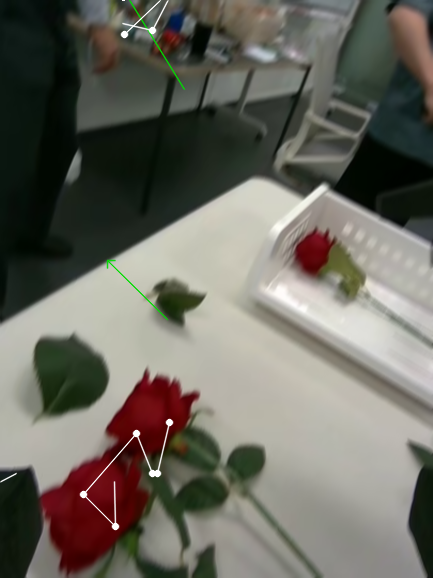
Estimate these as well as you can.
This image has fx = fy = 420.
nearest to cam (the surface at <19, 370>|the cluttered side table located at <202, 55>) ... The surface at <19, 370>
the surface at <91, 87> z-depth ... 2.39 meters
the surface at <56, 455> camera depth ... 0.40 meters
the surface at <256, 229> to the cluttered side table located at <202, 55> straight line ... 1.55 meters
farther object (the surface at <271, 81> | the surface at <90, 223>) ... The surface at <271, 81>
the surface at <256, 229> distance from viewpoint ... 0.81 meters
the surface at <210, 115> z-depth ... 3.49 meters
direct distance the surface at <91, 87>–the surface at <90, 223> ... 1.00 meters
